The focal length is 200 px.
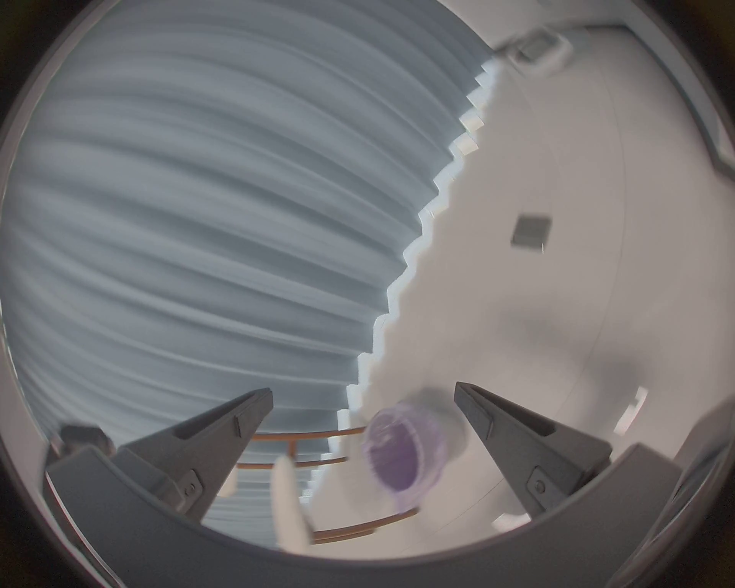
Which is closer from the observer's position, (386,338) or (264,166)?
(264,166)

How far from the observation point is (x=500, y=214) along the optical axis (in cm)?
58.3

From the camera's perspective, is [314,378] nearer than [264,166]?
No

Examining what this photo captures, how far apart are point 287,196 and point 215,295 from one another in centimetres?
45.8

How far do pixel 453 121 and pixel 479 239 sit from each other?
0.656 metres

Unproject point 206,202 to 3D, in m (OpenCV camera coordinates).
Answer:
(-0.548, -0.317, 0.522)

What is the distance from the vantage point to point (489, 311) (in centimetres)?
55.8

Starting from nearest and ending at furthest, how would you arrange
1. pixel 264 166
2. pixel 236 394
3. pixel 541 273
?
pixel 541 273 < pixel 264 166 < pixel 236 394

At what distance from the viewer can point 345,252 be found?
0.788 meters

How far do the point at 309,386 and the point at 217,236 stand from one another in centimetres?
80.6

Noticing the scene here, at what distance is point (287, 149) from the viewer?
568 mm

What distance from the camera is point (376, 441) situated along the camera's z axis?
1.642 ft

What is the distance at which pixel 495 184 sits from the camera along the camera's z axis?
619 millimetres

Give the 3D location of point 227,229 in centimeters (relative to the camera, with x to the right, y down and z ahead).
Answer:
(-51.4, -24.5, 61.7)

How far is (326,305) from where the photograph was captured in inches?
34.34

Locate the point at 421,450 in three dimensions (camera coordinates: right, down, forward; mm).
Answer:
(121, 346, 366)

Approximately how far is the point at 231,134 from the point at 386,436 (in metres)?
1.063

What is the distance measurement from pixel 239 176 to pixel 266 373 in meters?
0.771

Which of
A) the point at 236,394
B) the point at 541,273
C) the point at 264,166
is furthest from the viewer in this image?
the point at 236,394

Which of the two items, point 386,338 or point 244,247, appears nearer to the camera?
point 244,247

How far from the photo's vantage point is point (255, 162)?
1.798 ft

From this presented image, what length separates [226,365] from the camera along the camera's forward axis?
0.676m

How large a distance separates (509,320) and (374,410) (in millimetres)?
728
